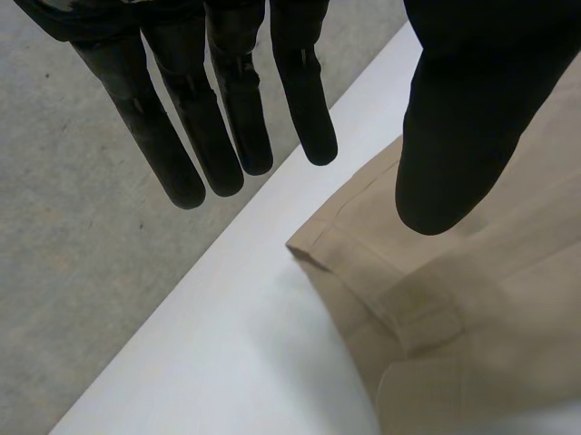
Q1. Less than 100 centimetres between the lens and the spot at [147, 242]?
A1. yep

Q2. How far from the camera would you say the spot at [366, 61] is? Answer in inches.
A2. 27.3 inches

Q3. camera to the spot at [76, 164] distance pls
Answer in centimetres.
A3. 48.2 centimetres

